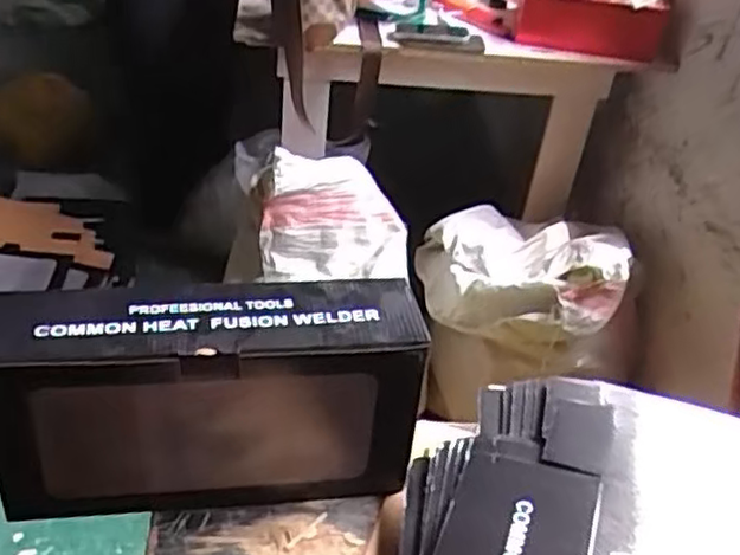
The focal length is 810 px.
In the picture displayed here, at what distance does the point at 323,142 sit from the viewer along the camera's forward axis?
1.741m

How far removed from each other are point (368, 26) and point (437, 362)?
709mm

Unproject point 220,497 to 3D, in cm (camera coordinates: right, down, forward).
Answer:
(-12.9, 19.0, 69.0)

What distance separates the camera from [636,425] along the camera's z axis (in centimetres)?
70.9

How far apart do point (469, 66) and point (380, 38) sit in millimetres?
189

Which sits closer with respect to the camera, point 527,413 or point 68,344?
point 68,344

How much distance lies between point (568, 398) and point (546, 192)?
4.032ft

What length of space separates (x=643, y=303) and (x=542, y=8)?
2.088 ft

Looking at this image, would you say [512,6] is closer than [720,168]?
No

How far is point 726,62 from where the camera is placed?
1479 mm

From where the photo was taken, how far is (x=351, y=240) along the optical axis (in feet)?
5.269

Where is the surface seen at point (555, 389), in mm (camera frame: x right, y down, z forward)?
(168, 102, 733)

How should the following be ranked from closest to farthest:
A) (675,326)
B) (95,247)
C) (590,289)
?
(590,289), (675,326), (95,247)

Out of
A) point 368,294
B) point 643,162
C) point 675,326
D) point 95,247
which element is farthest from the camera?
point 95,247

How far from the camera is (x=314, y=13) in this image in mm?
1508

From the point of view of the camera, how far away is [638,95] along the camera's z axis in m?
1.783

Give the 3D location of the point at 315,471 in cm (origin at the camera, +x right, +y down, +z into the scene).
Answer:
(-4.9, 17.6, 72.7)

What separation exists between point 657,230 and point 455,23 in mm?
597

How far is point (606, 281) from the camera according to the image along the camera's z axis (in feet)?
4.510

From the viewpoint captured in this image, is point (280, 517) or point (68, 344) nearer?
point (68, 344)

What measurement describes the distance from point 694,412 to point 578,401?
0.107 meters

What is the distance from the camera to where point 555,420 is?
2.339 ft

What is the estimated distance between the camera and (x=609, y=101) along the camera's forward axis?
183.0 cm
